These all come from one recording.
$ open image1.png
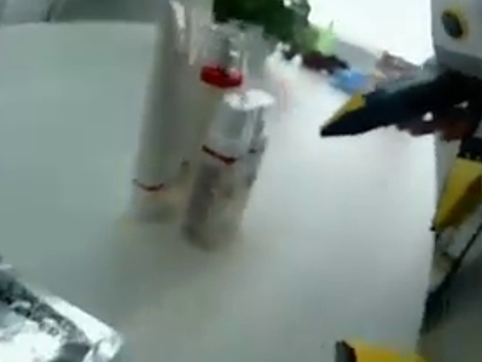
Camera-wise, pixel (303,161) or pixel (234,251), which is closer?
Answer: Between pixel (303,161) and pixel (234,251), the one more in the foreground is pixel (234,251).
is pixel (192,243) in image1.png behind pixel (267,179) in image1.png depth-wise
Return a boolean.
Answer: false
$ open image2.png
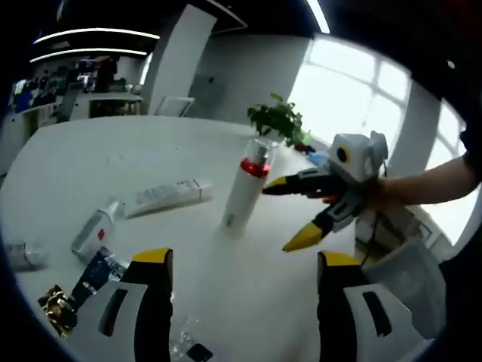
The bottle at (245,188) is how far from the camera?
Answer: The z-distance from the camera to the bottle at (245,188) is 230 mm.
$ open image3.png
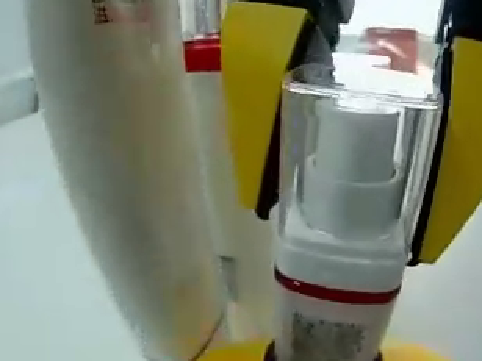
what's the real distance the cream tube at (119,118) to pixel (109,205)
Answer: Pixel (109,205) lies at a distance from the cream tube at (119,118) of about 20 mm.
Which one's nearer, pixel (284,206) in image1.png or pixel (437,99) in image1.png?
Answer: Of pixel (437,99) in image1.png and pixel (284,206) in image1.png, the one nearer the lens is pixel (437,99) in image1.png.
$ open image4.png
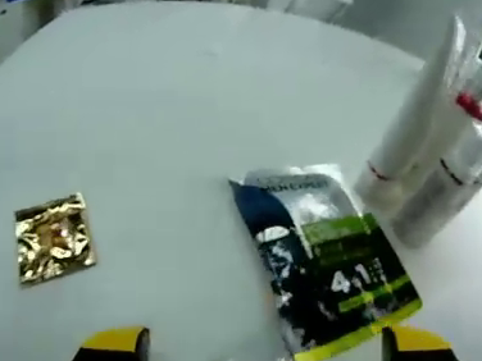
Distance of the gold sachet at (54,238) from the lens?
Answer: Relative to the camera, the gold sachet at (54,238) sits at a depth of 160 mm.
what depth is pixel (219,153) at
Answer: The range from the camera to pixel (219,153) is 250 mm.
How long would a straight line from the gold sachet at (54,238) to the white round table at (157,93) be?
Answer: The white round table at (157,93) lies at a distance from the gold sachet at (54,238) of about 209 mm.
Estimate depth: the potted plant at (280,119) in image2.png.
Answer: The picture puts the potted plant at (280,119) in image2.png at a depth of 878 mm.
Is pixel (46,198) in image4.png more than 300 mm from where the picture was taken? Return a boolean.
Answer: false
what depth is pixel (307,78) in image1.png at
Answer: Relative to the camera, pixel (307,78) in image1.png sits at a depth of 1196 mm.
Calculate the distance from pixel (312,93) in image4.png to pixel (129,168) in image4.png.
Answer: Between pixel (312,93) in image4.png and pixel (129,168) in image4.png, the distance is 286 mm.
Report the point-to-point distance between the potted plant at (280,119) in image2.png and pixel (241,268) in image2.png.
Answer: In the real scene, the potted plant at (280,119) in image2.png and pixel (241,268) in image2.png are separated by 853 mm, point to point.
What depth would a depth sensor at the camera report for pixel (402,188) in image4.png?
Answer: Pixel (402,188) in image4.png appears at a camera distance of 216 mm.
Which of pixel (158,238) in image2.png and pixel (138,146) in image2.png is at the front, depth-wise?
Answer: Out of pixel (158,238) in image2.png and pixel (138,146) in image2.png, closest to the camera is pixel (158,238) in image2.png.
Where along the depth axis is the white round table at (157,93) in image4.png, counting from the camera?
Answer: The distance from the camera to the white round table at (157,93) in image4.png is 309 mm.
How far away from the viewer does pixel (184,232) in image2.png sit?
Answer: Relative to the camera, pixel (184,232) in image2.png sits at a depth of 242 mm.
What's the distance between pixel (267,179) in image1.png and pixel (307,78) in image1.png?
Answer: In the real scene, pixel (267,179) in image1.png and pixel (307,78) in image1.png are separated by 837 mm, point to point.
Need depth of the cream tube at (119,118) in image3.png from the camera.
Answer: Looking through the camera, the cream tube at (119,118) in image3.png is about 69 mm away.
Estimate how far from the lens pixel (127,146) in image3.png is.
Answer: From where the picture was taken, pixel (127,146) in image3.png is about 73 mm away.
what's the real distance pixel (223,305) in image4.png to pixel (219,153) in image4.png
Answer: Going straight from pixel (223,305) in image4.png to pixel (219,153) in image4.png covers 140 mm.
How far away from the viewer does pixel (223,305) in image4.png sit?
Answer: The distance between the camera and pixel (223,305) in image4.png comes out to 154 mm.
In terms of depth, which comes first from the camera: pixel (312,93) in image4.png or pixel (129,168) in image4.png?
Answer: Weighing pixel (312,93) in image4.png against pixel (129,168) in image4.png for camera distance, the nearer is pixel (129,168) in image4.png.
